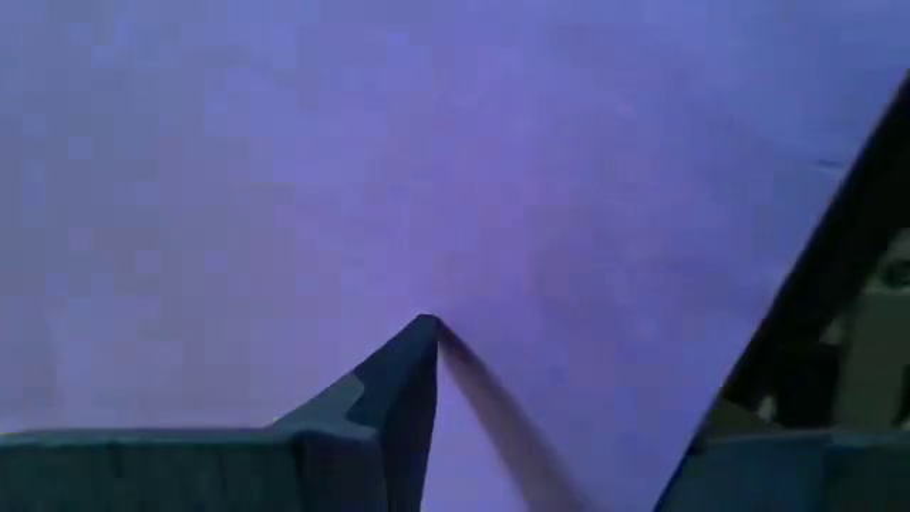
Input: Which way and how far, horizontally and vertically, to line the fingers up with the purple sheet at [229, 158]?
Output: Adjust 6.5 centimetres left and 3.9 centimetres up.
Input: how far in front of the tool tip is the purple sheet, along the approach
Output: Around 1.5 centimetres forward.
